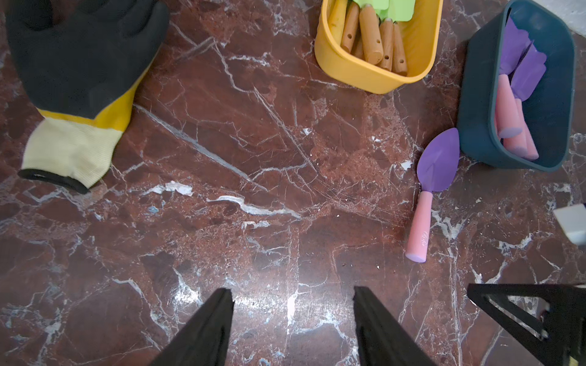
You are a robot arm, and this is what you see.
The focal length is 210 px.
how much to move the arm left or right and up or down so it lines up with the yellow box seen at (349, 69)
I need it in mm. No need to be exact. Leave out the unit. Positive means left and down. -75, -90
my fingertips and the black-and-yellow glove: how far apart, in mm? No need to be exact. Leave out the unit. 295
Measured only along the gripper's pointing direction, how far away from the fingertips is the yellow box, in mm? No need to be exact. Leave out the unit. 240
